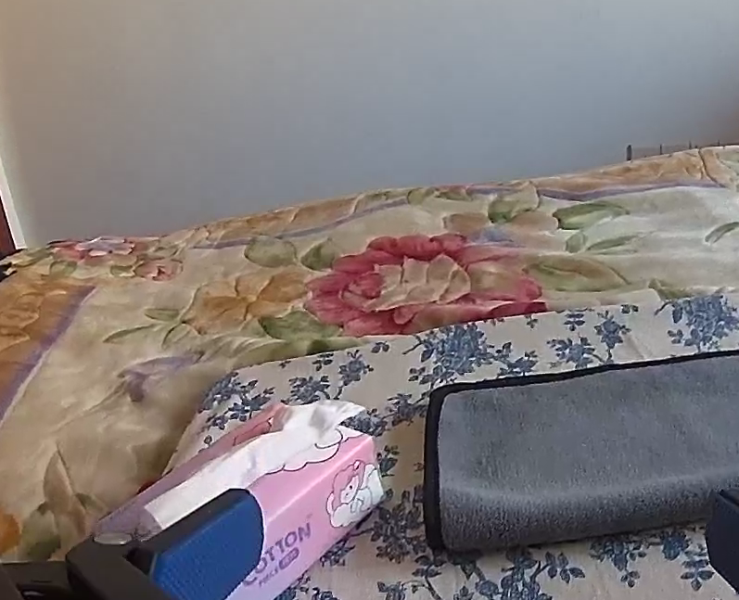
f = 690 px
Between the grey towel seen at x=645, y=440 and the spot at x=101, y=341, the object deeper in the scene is the spot at x=101, y=341.
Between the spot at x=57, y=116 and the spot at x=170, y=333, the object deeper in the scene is the spot at x=57, y=116.
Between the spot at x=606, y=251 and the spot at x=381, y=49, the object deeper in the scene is the spot at x=381, y=49.
